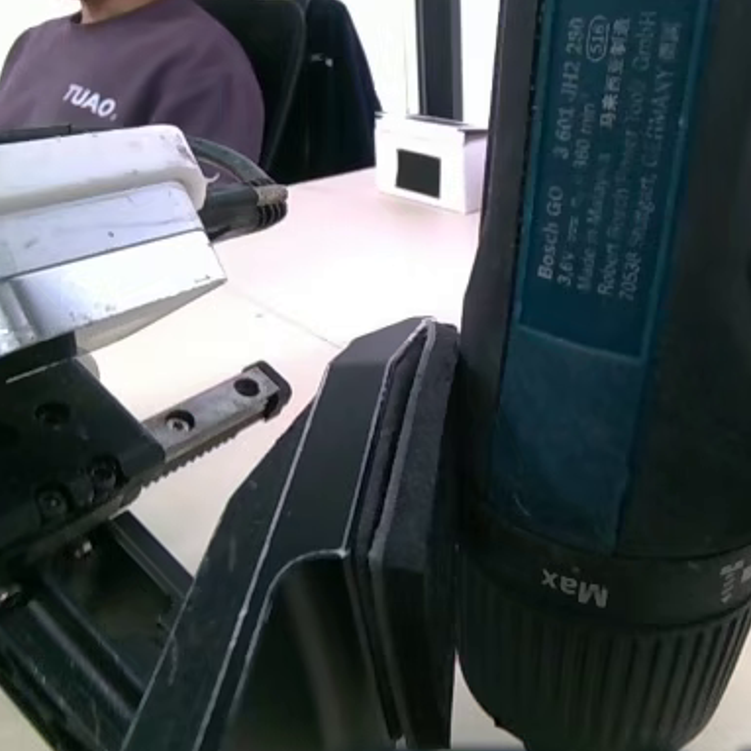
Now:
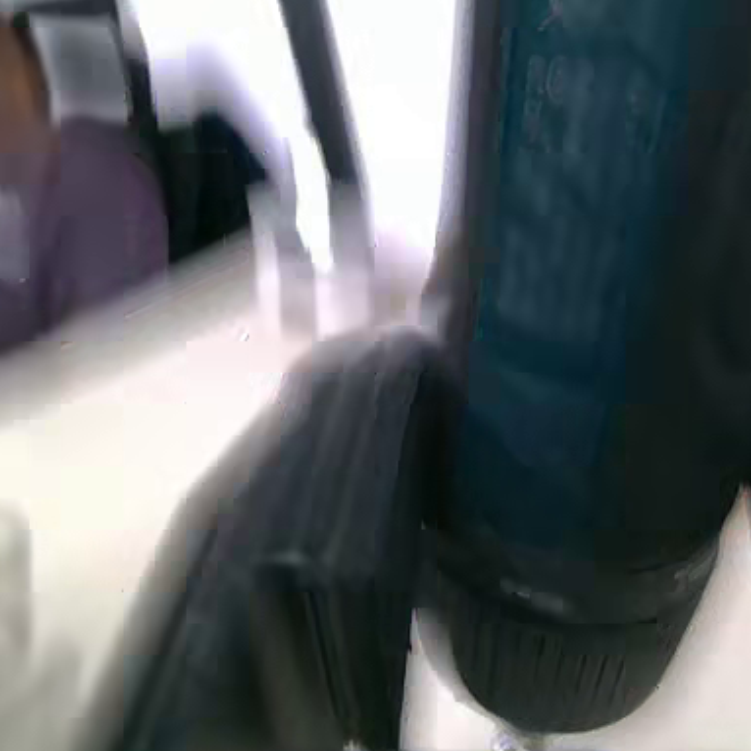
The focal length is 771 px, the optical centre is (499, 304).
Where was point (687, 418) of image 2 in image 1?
on the gripper
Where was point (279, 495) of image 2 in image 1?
on the gripper
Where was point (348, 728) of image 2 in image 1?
on the gripper
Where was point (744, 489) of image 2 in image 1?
on the gripper
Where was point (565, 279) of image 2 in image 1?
moved
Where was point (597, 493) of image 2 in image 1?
on the gripper
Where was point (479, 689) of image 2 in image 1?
on the gripper
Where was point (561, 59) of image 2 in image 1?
on the gripper
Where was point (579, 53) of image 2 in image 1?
on the gripper
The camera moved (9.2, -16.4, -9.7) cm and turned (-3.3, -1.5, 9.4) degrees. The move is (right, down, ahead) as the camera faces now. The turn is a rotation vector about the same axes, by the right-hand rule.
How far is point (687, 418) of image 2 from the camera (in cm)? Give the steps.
Match in image 1: it moves with the camera, so can't triangulate
Depth ≈ 7.0 cm
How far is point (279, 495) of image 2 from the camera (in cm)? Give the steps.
Match in image 1: it moves with the camera, so can't triangulate
Depth ≈ 6.1 cm
